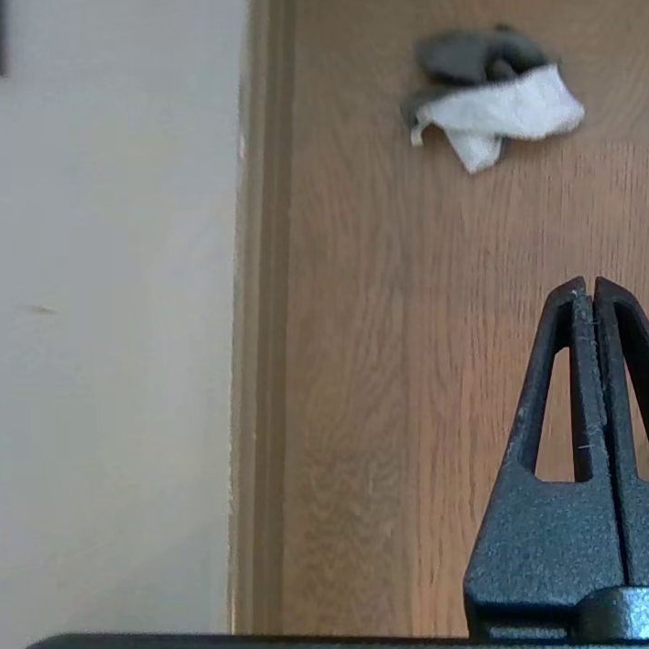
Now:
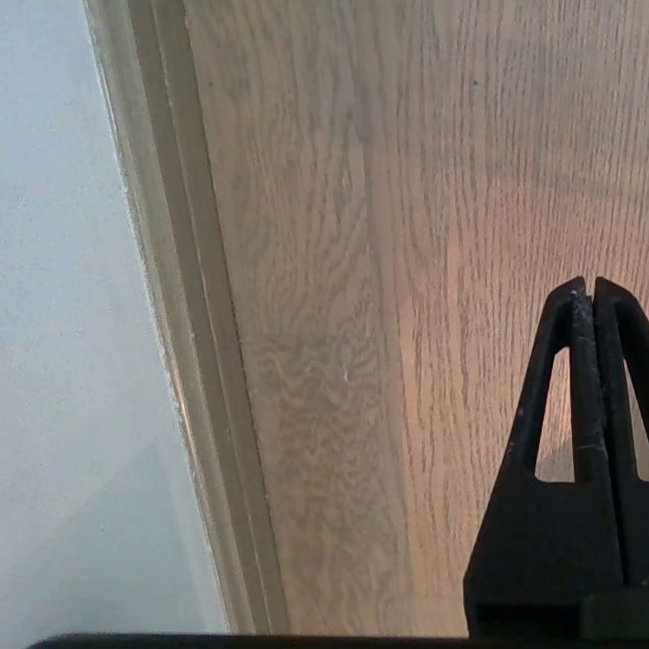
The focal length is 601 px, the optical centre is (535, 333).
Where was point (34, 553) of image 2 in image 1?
[117, 587]
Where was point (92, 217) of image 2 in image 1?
[211, 330]
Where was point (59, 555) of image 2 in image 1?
[129, 599]
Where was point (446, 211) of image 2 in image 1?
[463, 346]
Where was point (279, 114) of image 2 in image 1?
[344, 275]
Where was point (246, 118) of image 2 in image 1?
[320, 277]
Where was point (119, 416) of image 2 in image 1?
[192, 492]
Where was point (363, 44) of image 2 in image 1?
[411, 228]
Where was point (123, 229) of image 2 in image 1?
[225, 344]
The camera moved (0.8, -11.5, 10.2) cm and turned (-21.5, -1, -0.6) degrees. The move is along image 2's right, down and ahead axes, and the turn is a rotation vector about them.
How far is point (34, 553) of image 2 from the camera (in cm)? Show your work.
Same point in image 1: (117, 587)
Lens distortion: small
Without the rotation = (117, 587) rotated by (21.5, 1, 0.6) degrees = (162, 343)
Disparity in y = 343 − 553 = -210 px
Pixels from centre = 343 − 333 = 10 px
Depth = (focal length × move down − pixels from centre × move ahead) / disparity = (601 × (-11.5) − 10 × 10.2) / (-210) = (-6911.5 − 102) / (-210) = -7013.5 / (-210) = 33.4 cm
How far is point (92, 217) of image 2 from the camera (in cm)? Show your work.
Same point in image 1: (211, 330)
Lens distortion: small
Without the rotation = (211, 330) rotated by (21.5, 1, 0.6) degrees = (201, 90)
Disparity in y = 90 − 217 = -127 px
Pixels from centre = 90 − 333 = -243 px
Depth = (focal length × move down − pixels from centre × move ahead) / disparity = (601 × (-11.5) − (-243) × 10.2) / (-127) = (-6911.5 − (-2478.6)) / (-127) = -4432.9 / (-127) = 34.9 cm
